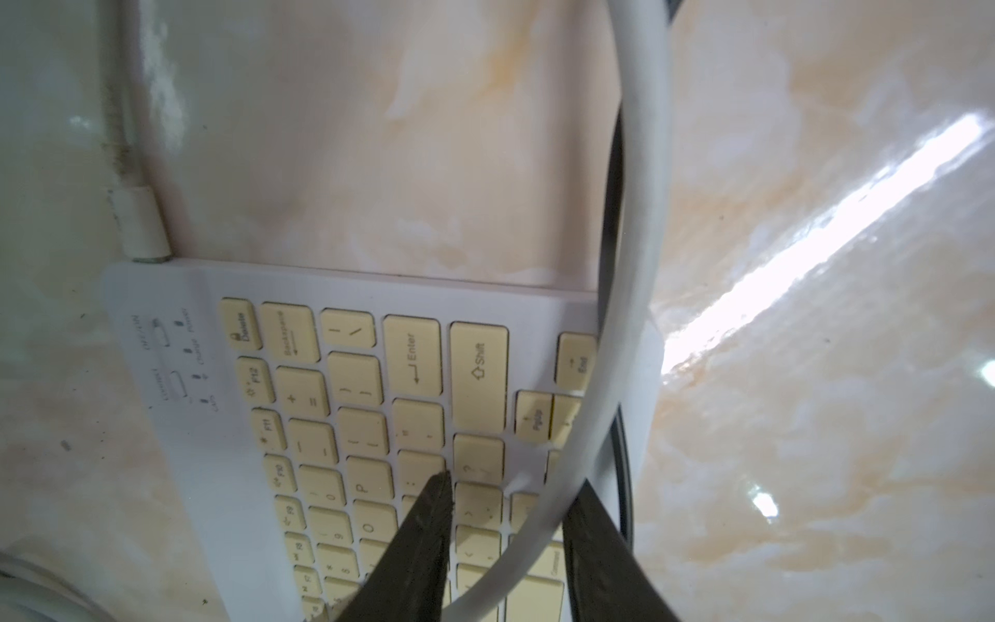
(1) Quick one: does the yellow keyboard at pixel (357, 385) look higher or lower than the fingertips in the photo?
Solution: higher
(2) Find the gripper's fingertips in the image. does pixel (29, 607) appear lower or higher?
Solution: lower
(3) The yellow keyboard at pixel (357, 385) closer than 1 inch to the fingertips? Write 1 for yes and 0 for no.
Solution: 0
